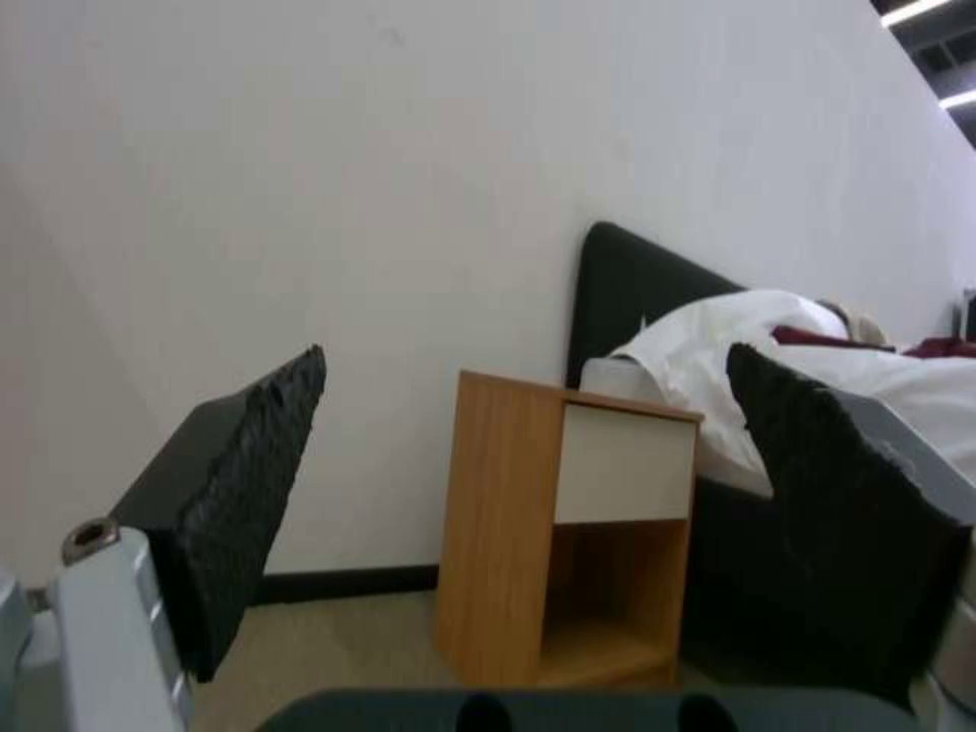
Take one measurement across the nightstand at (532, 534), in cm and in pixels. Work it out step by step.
True span ≈ 48.6 cm
Endpoints: (445, 526), (687, 550)
Span in the image = sqrt((687 - 445)^2 + (550 - 526)^2) = 243 px
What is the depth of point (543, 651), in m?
0.891
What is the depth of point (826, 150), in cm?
212.7
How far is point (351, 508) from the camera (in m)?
1.151
